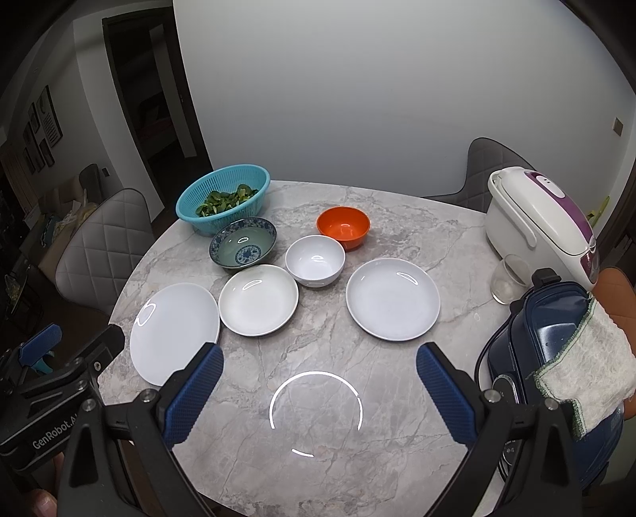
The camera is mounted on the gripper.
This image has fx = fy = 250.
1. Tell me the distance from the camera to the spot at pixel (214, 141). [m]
1.076 metres.
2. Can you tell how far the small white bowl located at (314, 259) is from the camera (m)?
0.505 metres.
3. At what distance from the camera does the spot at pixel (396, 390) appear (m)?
0.338 metres.
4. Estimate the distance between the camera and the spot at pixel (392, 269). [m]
0.480 metres.
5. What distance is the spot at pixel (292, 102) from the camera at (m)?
0.837 metres.
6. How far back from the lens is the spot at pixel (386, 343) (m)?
0.388 metres.
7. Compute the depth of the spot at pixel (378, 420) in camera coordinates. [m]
0.311 metres.
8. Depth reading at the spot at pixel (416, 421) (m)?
0.303 metres.
